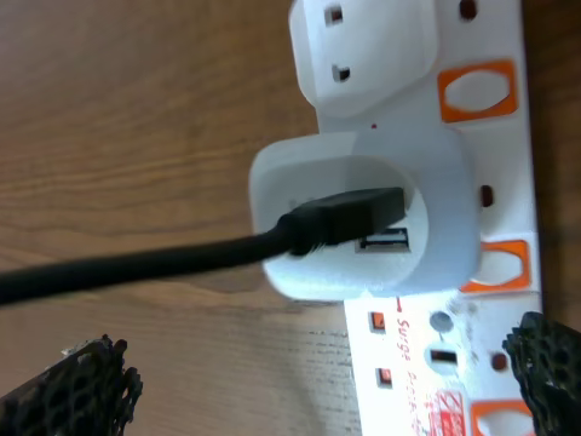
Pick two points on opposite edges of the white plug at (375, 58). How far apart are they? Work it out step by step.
Real span ≈ 4.6 cm
Endpoints: (295, 58), (435, 58)
Span in pixels = 435 − 295 = 140 px
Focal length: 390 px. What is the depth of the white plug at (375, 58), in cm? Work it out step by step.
Distance = focal length × real span ÷ span in pixels = 390 × 4.6 ÷ 140 = 12.8 cm
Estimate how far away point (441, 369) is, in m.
0.14
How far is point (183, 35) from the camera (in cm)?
19.3
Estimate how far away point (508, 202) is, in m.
0.12
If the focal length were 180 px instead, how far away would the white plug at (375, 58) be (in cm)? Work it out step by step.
Distance = focal length × real span ÷ span in pixels = 180 × 4.6 ÷ 140 = 5.9 cm
